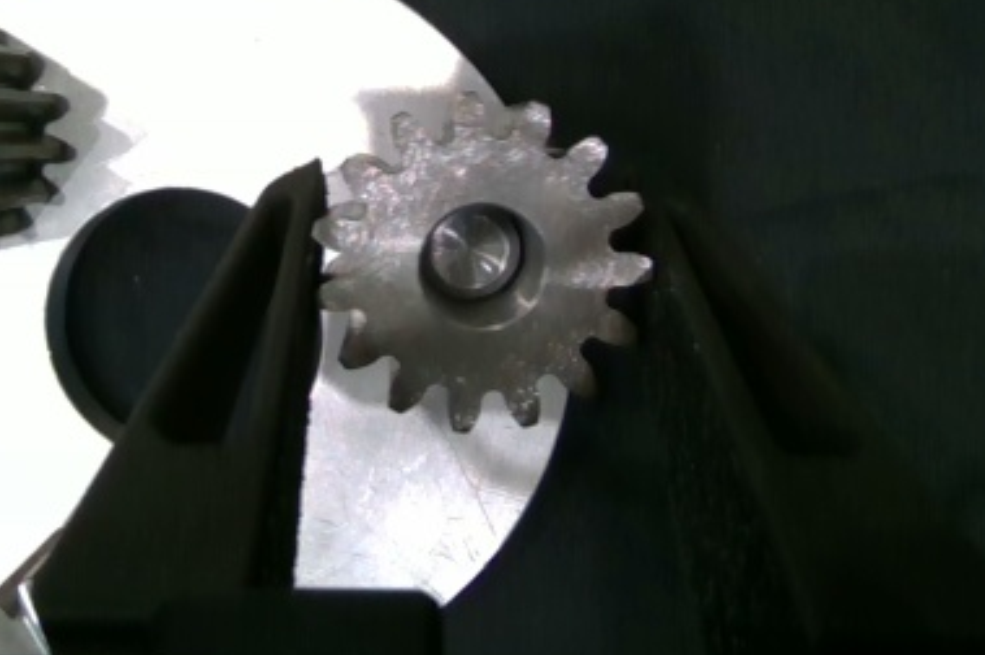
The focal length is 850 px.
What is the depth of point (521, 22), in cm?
15.0
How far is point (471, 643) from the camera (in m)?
0.163
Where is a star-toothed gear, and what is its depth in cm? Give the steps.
Position in the image: (479, 269)
Endpoints: (471, 94), (494, 389)
Span in the image = √((494 - 471)² + (389 - 94)²) = 296 px
True span ≈ 3.7 cm
Depth = focal length × true span / span in the image = 850 × 3.7 / 296 = 10.6 cm
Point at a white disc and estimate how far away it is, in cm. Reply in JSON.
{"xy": [240, 61], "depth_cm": 14.6}
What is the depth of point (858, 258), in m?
0.152
